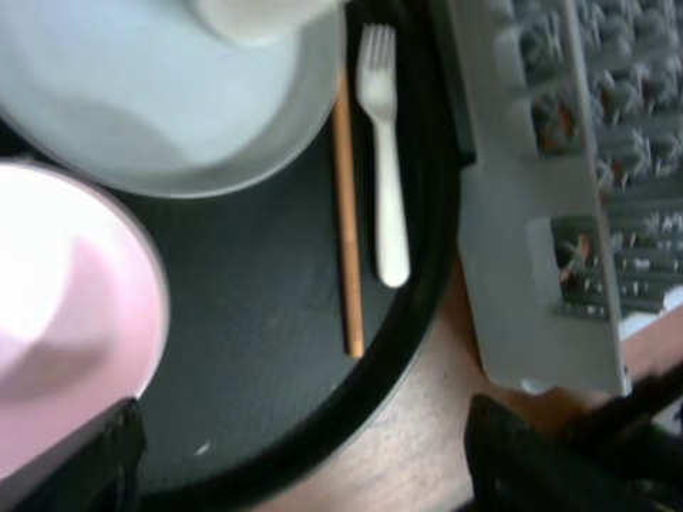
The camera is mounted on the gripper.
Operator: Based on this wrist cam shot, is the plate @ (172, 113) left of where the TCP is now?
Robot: yes
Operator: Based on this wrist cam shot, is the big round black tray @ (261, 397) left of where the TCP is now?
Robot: yes
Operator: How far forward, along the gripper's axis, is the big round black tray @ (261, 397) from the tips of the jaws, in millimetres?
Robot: Still 136 mm.
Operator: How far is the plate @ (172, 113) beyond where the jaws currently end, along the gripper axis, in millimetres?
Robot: That'd be 181 mm.
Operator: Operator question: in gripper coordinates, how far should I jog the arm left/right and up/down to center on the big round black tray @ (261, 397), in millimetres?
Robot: It's 27 mm to the left and 121 mm down.
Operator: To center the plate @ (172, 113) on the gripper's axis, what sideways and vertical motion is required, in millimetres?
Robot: The in-plane displacement from the gripper axis to the plate @ (172, 113) amounts to 71 mm to the left and 33 mm up.
